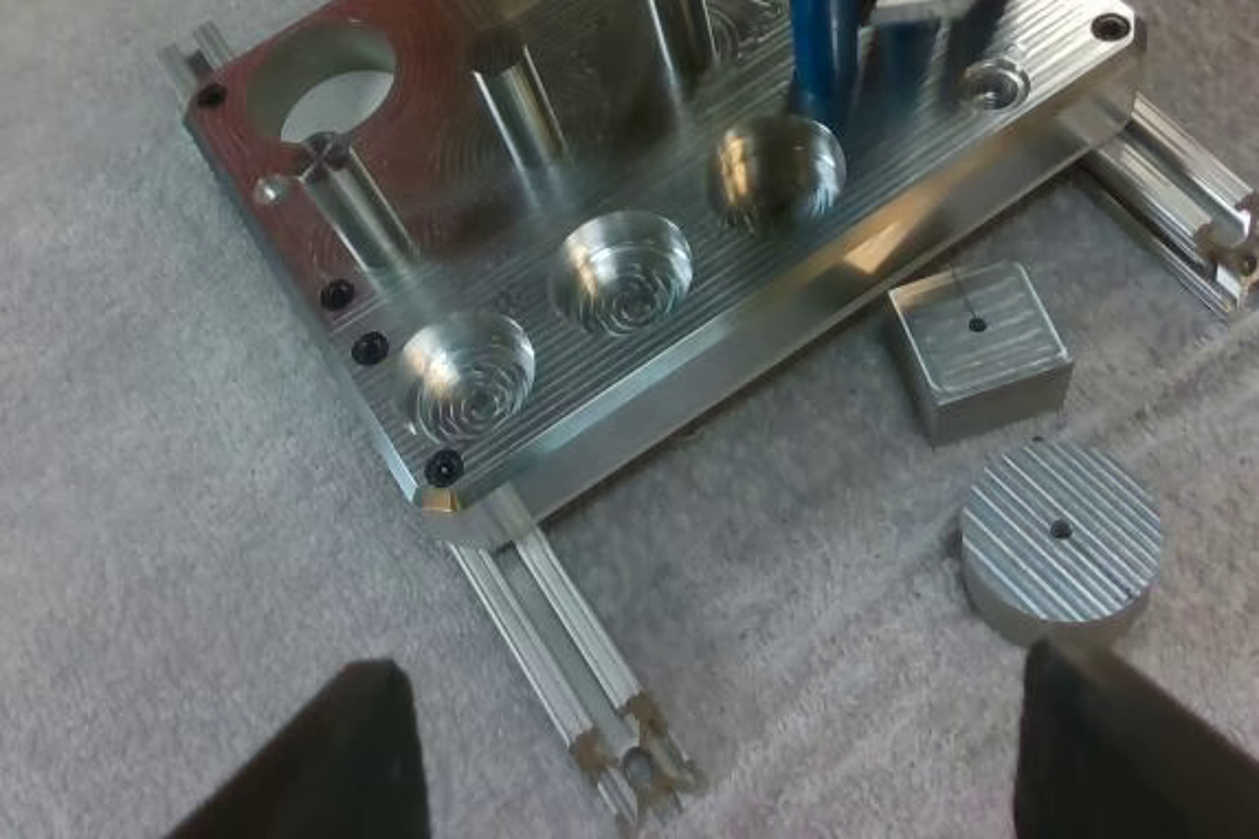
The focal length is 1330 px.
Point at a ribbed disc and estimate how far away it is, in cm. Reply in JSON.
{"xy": [1060, 526], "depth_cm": 34.5}
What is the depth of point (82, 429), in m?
0.450
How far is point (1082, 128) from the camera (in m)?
0.392
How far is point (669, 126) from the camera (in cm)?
39.4
